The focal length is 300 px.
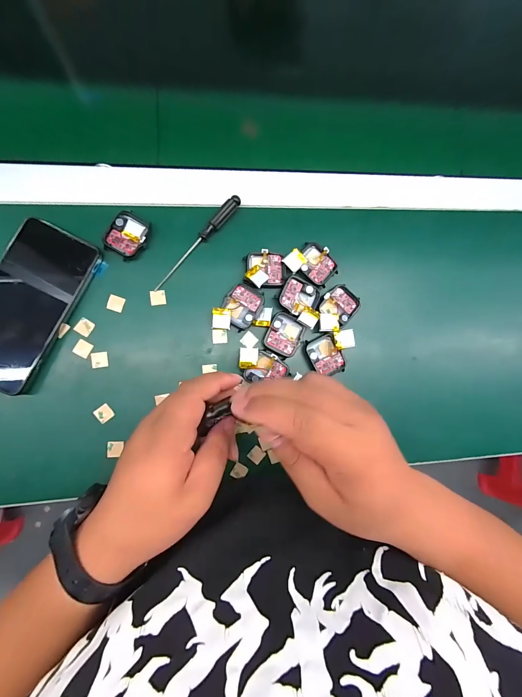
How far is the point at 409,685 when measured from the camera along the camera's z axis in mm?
160

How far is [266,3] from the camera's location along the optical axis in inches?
26.82

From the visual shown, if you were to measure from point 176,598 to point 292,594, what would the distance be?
0.267 ft

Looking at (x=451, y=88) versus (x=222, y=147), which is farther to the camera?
(x=451, y=88)

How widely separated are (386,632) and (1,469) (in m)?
0.355

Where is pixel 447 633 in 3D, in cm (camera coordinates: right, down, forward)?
(11.2, 17.2, 18.4)

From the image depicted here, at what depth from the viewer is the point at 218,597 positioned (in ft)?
0.697

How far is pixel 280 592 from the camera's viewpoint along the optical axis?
0.714ft

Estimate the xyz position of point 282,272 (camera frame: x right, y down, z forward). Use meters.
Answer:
(0.024, -0.083, 0.333)

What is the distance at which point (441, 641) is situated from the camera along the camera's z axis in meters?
0.179

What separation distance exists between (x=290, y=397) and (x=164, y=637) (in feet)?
0.553

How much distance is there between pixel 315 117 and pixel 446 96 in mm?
1178

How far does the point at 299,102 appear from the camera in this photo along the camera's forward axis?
0.354 m

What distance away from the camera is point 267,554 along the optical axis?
0.805 feet

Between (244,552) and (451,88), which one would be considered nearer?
(244,552)

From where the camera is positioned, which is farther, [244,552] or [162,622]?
[244,552]

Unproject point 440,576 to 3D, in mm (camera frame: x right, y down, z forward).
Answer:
(127, 162, 216)

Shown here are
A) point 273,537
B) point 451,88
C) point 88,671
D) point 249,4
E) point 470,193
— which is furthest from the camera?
point 451,88

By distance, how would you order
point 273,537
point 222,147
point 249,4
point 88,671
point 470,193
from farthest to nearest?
1. point 470,193
2. point 249,4
3. point 222,147
4. point 273,537
5. point 88,671

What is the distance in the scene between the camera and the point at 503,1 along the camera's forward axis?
0.892 metres

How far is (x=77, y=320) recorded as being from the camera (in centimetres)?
31.4

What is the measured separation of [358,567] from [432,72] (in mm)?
1541

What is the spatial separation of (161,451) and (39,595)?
0.176 metres
